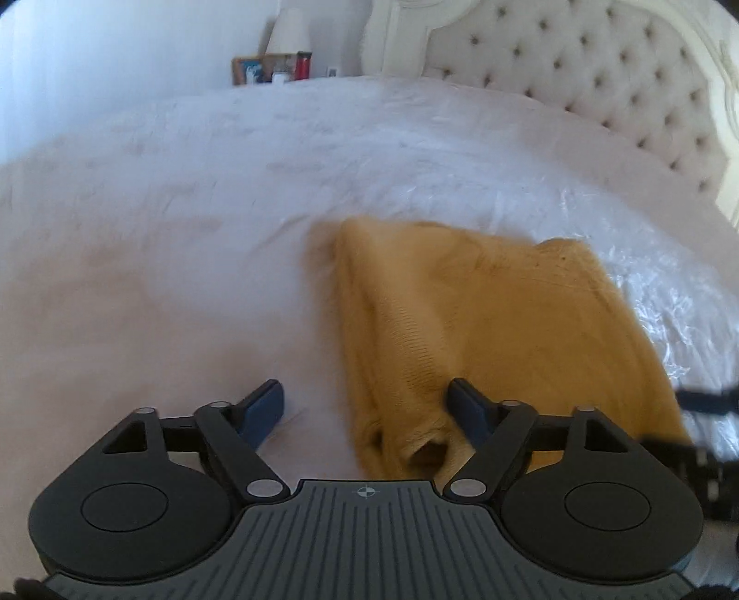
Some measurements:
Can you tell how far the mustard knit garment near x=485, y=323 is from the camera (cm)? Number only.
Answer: 16.6
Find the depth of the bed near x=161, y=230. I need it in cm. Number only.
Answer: 23.9
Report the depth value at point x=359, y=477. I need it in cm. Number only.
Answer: 13.5
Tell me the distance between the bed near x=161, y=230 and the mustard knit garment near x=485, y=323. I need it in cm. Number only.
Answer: 24.6
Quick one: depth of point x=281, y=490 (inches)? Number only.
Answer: 2.3
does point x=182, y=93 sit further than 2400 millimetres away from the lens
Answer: Nope.
